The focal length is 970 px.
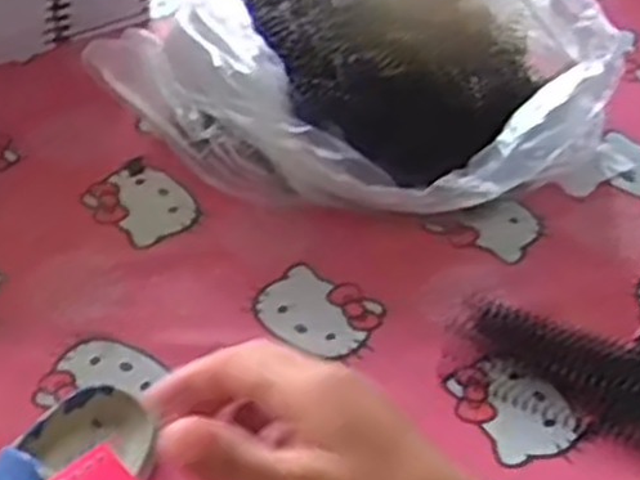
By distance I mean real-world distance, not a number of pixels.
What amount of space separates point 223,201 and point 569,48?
0.966ft

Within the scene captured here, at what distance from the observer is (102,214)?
2.360ft

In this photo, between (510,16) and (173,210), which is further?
(510,16)

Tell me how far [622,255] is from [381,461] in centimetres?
48.5

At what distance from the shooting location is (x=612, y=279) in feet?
2.46

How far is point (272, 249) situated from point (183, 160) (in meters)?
0.11

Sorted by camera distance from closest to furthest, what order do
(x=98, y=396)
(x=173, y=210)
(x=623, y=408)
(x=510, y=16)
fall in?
(x=98, y=396)
(x=623, y=408)
(x=173, y=210)
(x=510, y=16)

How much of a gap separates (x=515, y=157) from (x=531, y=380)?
170 mm

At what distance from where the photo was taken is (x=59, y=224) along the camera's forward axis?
0.70 m

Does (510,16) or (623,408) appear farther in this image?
(510,16)

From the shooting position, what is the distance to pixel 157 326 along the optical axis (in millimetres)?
651

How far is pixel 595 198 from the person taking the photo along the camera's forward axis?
0.80 meters

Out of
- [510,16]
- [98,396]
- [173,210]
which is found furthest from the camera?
[510,16]

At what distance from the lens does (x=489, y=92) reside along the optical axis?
30.60 inches

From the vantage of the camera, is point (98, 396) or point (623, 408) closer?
point (98, 396)

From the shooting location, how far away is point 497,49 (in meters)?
0.85

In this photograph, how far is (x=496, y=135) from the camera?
0.75 m

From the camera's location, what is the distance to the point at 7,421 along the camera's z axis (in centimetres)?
58.5

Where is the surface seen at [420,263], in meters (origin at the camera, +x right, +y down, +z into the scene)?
(0.071, 0.017, 0.724)

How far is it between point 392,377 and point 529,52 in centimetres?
32.9

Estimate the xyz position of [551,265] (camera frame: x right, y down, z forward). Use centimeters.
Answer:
(16.9, 2.0, 75.2)

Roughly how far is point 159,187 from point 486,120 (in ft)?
0.83

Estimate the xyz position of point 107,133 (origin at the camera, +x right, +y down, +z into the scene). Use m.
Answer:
(-0.174, -0.088, 0.779)
